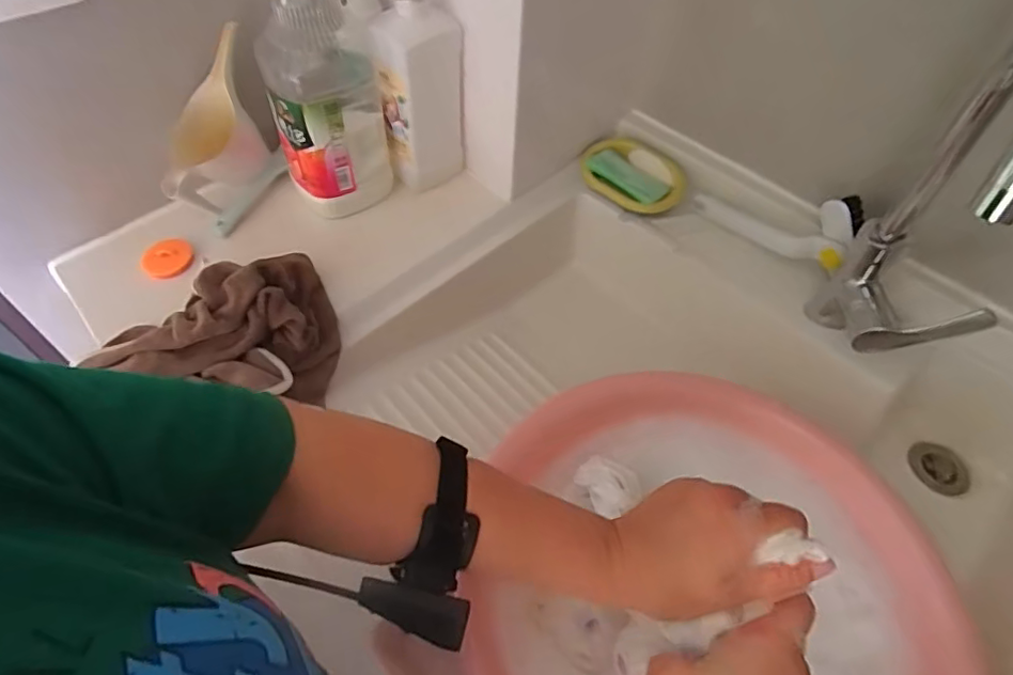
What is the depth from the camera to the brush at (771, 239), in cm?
67.4
